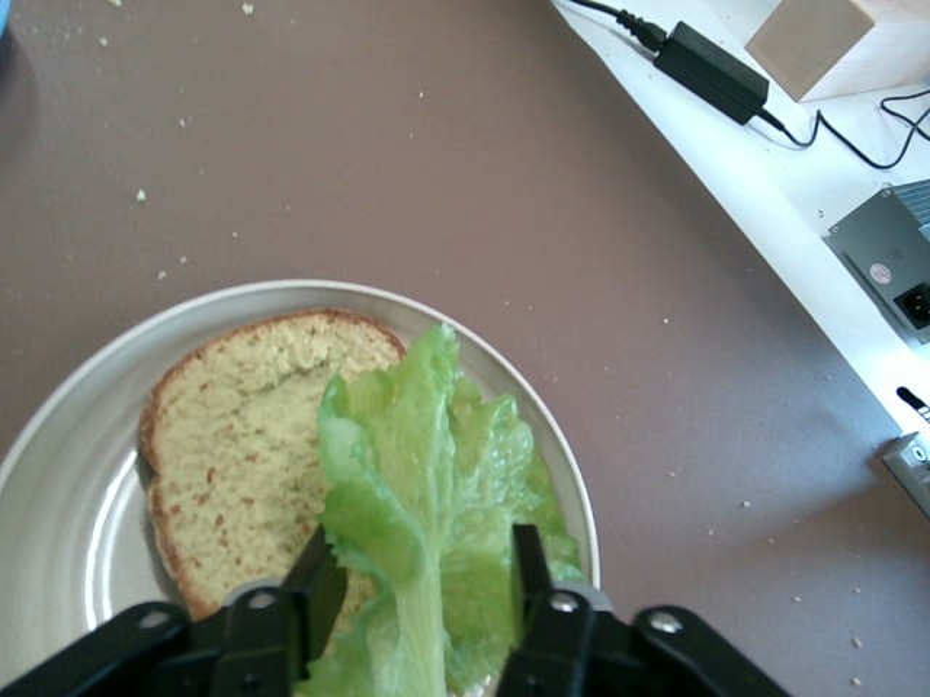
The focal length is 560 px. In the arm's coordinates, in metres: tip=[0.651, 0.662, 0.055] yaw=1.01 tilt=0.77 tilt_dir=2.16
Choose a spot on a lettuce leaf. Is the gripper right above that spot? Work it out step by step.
Lettuce leaf: pixel (435, 536)
Spot straight below the gripper: (431, 555)
Offset right in the image ≈ -0.007 m
Offset up in the image ≈ -0.001 m
Image right, in the arm's axes = (cos(yaw), sin(yaw)) = (cos(1.01), sin(1.01)) = (0.532, 0.847)
Image up, in the arm's axes = (-sin(yaw), cos(yaw)) = (-0.847, 0.532)
Move = offset right · image right + offset up · image up = -0.007 · (0.532, 0.847) + (-0.001) · (-0.847, 0.532) = (-0.003, -0.006) m
Goal = tip + move = (0.651, 0.662) + (-0.003, -0.006) = (0.648, 0.656) m
Length of the move = √((-0.003)² + (-0.006)²) = 0.007 m
Lined up (within 0.02 m)? 0.007 < 0.02, so yes
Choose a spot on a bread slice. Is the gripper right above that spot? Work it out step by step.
Bread slice: pixel (239, 459)
Spot straight below the gripper: (431, 555)
Offset right in the image ≈ -0.059 m
Offset up in the image ≈ 0.035 m
Image right, in the arm's axes = (cos(yaw), sin(yaw)) = (cos(1.01), sin(1.01)) = (0.532, 0.847)
Image up, in the arm's axes = (-sin(yaw), cos(yaw)) = (-0.847, 0.532)
Move = offset right · image right + offset up · image up = -0.059 · (0.532, 0.847) + 0.035 · (-0.847, 0.532) = (-0.061, -0.031) m
Goal = tip + move = (0.651, 0.662) + (-0.061, -0.031) = (0.590, 0.631) m
Length of the move = √((-0.061)² + (-0.031)²) = 0.068 m
Lined up (within 0.02 m)? 0.068 ≥ 0.02, so no
